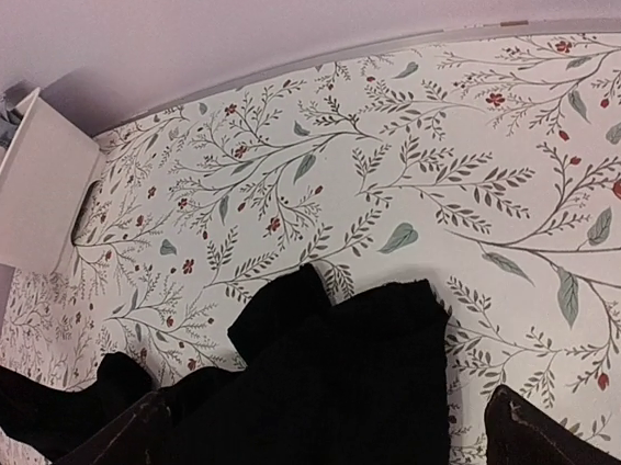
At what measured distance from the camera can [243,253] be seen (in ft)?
1.113

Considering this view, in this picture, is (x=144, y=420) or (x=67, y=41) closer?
(x=144, y=420)

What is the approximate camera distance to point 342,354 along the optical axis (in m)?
0.248

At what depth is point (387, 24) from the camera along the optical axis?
0.342 m

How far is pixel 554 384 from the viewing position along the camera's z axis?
185 mm

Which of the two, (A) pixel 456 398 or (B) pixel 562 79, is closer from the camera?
(A) pixel 456 398

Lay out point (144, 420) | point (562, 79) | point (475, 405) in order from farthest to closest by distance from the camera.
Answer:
point (562, 79) > point (475, 405) > point (144, 420)

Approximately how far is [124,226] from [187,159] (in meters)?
0.129

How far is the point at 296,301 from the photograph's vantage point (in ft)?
0.926

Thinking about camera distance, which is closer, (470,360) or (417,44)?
(470,360)

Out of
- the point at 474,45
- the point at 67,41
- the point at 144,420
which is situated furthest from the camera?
the point at 67,41

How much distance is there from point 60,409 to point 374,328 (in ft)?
1.112

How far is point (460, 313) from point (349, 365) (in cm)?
8.3

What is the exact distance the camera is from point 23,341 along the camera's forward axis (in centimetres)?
53.6

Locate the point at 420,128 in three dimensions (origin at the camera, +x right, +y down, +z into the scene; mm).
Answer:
(92, -86, 295)

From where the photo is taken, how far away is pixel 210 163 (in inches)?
16.13

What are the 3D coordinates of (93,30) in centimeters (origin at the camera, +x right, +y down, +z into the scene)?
(-29.1, -26.6, 38.9)

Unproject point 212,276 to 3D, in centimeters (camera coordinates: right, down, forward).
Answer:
(-9.4, 4.3, 34.8)

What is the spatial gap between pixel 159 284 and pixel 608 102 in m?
0.462

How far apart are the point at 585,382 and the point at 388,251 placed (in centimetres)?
16.8

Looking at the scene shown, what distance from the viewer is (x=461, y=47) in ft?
0.986

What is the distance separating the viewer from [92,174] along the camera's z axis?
0.534m

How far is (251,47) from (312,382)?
1.215ft
